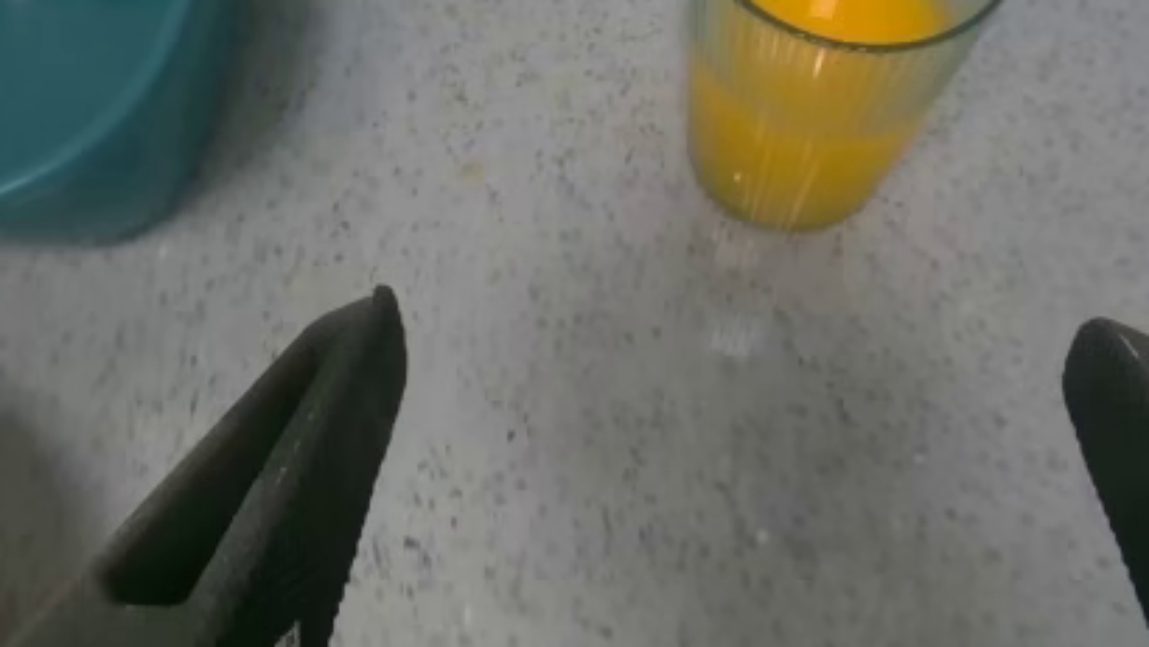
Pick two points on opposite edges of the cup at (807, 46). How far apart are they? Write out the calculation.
Physical span ≈ 7.3 cm
Edge pixels: (690, 46), (971, 46)
Span in the image = 971 - 690 = 281 px
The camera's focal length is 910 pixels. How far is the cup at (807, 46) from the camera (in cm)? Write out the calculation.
Depth = focal length · physical span / span in the image = 910 · 7.3 / 281 = 23.6 cm
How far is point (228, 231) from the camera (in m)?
0.309
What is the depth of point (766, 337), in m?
0.304
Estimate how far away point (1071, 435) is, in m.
0.297
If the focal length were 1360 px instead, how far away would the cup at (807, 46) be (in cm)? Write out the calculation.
Depth = focal length · physical span / span in the image = 1360 · 7.3 / 281 = 35.3 cm
